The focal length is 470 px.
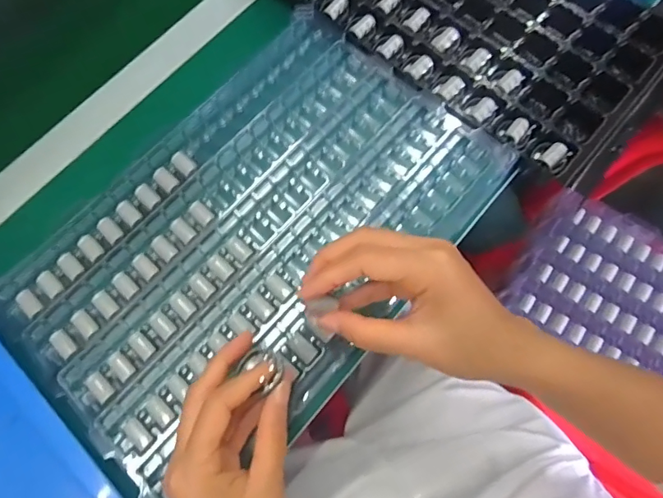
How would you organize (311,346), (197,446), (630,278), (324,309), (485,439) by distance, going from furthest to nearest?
(630,278)
(485,439)
(311,346)
(324,309)
(197,446)

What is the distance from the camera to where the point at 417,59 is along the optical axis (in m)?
0.415

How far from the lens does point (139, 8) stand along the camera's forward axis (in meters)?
1.323

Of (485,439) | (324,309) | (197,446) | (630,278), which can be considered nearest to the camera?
(197,446)

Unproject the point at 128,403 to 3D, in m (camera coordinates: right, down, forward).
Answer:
(-0.143, 0.107, 0.328)

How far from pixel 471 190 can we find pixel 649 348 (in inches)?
13.13

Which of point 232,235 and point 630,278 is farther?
point 630,278

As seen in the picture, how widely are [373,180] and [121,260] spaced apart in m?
0.212

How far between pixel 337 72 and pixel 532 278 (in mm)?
343

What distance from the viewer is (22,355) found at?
32.6 centimetres

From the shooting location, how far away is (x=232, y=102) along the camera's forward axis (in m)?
0.400

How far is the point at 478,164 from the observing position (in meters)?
0.394

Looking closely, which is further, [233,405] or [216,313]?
[216,313]

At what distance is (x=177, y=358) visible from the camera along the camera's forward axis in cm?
34.0

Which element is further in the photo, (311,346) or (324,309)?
(311,346)

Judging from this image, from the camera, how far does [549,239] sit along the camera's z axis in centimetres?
59.8

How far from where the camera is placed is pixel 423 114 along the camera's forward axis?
404mm

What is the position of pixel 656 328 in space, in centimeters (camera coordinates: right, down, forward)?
(35.7, 8.4, 57.7)

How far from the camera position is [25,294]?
33.9 centimetres

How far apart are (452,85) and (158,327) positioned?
31.0cm

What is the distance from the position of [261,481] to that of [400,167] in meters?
0.247

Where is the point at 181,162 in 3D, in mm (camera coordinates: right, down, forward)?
(-126, -73, 376)
